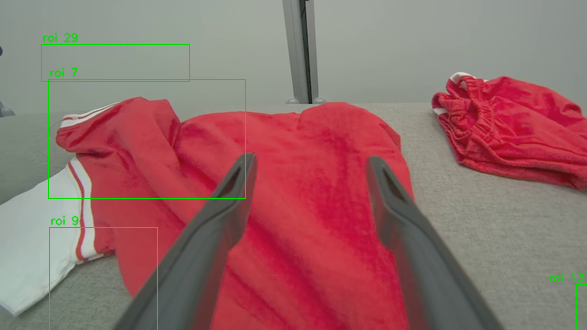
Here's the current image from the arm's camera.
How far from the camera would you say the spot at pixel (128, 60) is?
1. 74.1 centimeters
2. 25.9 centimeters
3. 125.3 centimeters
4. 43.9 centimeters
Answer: 1
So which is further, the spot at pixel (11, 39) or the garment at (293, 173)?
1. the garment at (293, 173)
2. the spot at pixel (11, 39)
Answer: 2
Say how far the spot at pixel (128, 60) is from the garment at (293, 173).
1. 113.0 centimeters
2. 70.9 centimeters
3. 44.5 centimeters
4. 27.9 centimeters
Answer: 2
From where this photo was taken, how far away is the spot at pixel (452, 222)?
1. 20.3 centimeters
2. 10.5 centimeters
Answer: 1
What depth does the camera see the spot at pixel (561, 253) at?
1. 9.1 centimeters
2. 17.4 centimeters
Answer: 2
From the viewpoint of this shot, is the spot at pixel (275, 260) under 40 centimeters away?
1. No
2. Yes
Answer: 2
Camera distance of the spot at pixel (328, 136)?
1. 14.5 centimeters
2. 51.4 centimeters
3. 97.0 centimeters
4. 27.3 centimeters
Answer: 4
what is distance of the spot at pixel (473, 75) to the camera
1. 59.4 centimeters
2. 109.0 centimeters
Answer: 1
